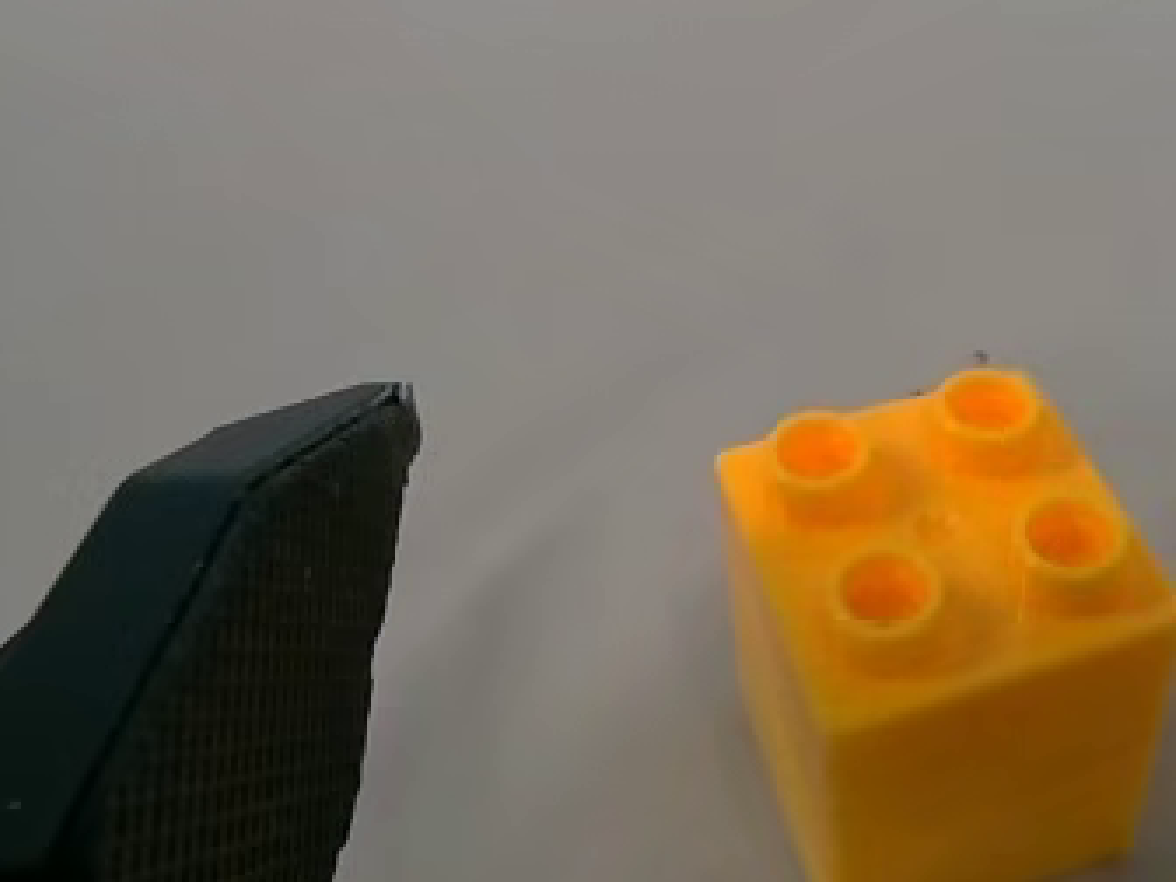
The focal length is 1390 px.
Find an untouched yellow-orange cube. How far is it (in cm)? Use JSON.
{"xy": [960, 621], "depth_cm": 10.5}
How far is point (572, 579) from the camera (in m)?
0.144
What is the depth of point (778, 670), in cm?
11.0
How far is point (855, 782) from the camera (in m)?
0.103
